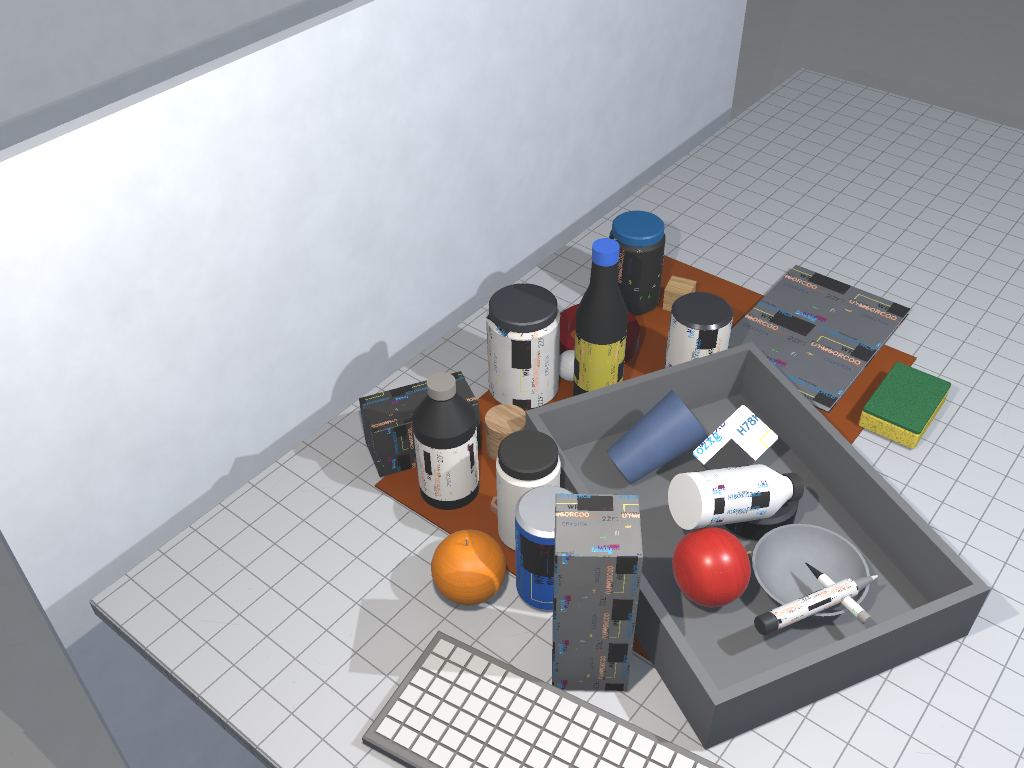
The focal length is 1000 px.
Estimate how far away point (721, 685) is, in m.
0.947
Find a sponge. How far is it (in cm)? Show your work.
Location: (904, 404)
Opposite edges: (875, 391), (934, 417)
Span in pixels = √((934 − 875)² + (417 − 391)²) = 64 px
Real span ≈ 7.3 cm
Distance from the camera = focal length × real span ÷ span in pixels = 1000 × 7.3 ÷ 64 = 114.1 cm
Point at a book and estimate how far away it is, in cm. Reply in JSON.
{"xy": [819, 332], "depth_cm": 132.7}
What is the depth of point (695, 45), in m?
1.880
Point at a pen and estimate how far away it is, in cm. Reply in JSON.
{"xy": [846, 601], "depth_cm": 97.1}
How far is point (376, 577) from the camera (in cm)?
105.4
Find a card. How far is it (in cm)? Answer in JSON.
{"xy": [736, 441], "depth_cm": 110.8}
